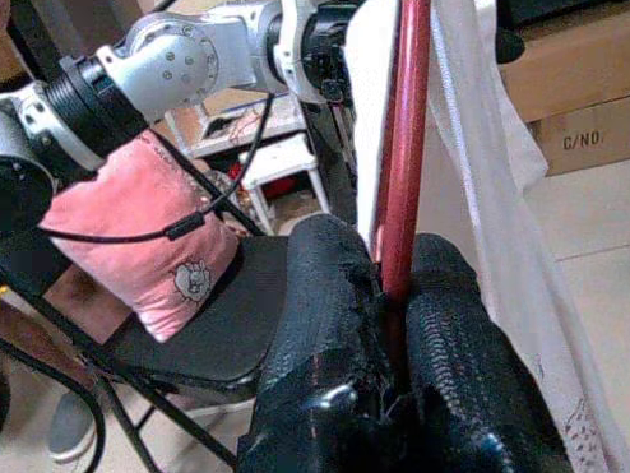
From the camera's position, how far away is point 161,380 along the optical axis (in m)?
0.922

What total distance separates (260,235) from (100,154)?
0.781 m

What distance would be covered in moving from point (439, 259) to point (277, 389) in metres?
0.037

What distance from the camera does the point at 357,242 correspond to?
0.086 metres

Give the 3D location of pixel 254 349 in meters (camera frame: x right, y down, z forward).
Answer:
(-0.099, 0.188, 0.878)

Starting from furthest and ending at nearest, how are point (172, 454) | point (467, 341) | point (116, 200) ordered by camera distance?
point (172, 454), point (116, 200), point (467, 341)

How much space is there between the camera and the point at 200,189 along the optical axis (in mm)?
1097

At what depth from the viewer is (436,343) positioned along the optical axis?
0.065 metres

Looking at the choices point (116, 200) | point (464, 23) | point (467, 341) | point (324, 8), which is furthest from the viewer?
point (116, 200)

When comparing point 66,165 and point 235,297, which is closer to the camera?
point 66,165

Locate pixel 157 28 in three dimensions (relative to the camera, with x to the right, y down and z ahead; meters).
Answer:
(-0.098, -0.130, 0.318)

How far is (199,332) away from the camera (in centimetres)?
95.1

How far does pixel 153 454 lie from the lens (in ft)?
4.074

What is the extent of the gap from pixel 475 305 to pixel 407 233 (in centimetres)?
1.4

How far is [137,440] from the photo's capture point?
1119mm

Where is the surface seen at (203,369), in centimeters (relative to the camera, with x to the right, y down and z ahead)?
(-18.5, 22.1, 88.8)

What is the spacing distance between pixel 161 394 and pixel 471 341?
3.166 ft

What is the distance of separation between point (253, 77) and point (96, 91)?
0.101 meters

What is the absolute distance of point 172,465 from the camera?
46.87 inches

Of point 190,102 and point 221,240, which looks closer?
point 190,102

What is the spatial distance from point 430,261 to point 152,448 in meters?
1.333

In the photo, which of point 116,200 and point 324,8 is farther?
point 116,200

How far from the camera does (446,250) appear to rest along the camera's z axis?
9.2 cm
